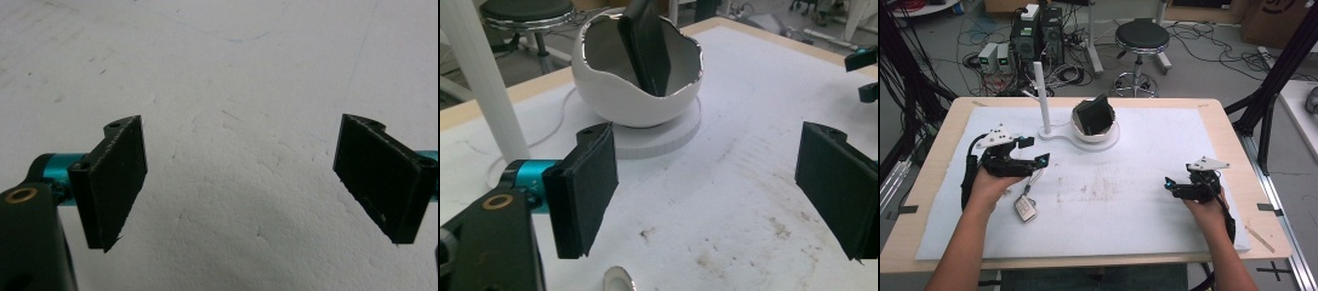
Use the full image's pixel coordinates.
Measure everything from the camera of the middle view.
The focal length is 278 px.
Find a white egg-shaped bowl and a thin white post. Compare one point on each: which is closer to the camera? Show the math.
White egg-shaped bowl: at (636, 96), depth ~ 24.4 cm
Thin white post: at (477, 74), depth ~ 18.1 cm
Compare the depths: 18.1 < 24.4
Answer: thin white post
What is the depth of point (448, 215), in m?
0.221
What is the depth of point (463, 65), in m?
0.176
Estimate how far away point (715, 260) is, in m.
0.211
